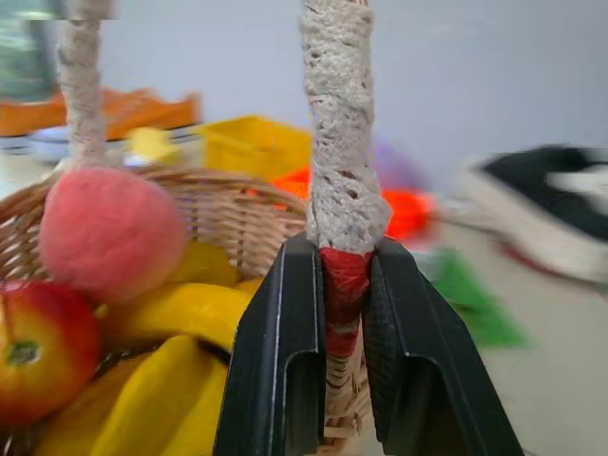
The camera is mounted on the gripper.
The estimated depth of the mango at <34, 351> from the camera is 15 cm.
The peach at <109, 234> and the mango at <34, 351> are 6 cm apart.
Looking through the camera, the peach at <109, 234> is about 17 cm away.
